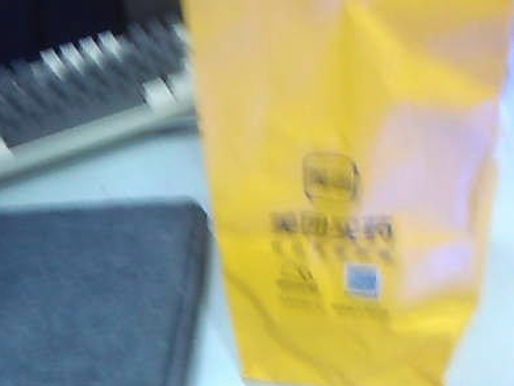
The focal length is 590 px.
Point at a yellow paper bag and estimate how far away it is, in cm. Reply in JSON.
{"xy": [351, 54], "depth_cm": 18.2}
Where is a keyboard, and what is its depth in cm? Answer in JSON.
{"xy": [97, 91], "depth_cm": 51.9}
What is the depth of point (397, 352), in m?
0.256
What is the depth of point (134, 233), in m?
0.375
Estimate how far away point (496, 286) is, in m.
0.319
